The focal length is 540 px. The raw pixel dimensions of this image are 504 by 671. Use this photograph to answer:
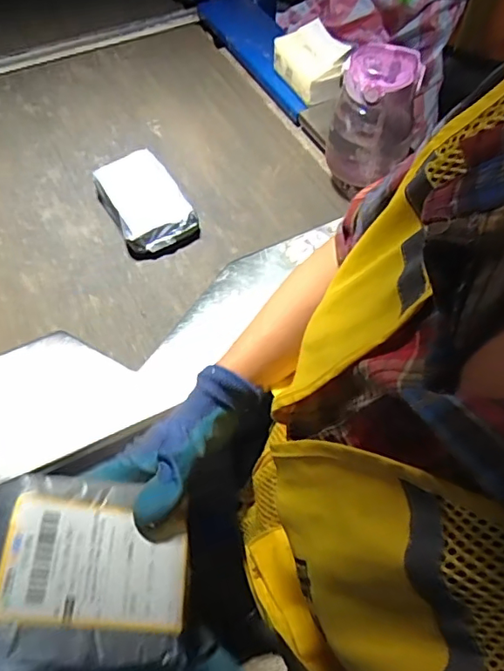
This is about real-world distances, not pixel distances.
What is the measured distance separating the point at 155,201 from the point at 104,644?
1.795 feet

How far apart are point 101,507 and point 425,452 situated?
0.24 meters

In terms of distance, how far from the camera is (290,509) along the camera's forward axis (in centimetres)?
34.0

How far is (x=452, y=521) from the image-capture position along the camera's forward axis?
235 mm

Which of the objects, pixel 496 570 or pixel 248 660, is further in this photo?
pixel 248 660

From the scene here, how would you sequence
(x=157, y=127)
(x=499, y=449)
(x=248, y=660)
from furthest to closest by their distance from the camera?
(x=248, y=660)
(x=157, y=127)
(x=499, y=449)

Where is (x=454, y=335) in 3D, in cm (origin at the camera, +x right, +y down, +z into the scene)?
(9.0, 0.0, 24.1)

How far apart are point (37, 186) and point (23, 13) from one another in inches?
31.57

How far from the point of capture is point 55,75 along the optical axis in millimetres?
982

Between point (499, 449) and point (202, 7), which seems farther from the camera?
point (202, 7)

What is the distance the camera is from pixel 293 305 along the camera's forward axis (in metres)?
0.50

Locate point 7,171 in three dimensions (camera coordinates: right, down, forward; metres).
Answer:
(-0.376, -0.252, 0.829)

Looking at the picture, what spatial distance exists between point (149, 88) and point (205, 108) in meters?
0.12

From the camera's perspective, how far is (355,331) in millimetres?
326

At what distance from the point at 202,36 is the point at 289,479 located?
3.329ft

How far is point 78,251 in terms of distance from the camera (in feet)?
2.48

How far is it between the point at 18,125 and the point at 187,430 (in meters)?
0.71

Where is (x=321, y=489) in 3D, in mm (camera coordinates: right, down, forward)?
(40, 89, 312)

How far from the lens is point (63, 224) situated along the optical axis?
0.78 m

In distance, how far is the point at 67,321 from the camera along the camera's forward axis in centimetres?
69.2

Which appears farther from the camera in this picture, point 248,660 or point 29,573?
point 248,660

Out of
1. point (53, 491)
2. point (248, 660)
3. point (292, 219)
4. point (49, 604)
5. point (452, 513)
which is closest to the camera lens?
point (452, 513)

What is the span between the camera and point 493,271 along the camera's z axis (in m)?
0.23
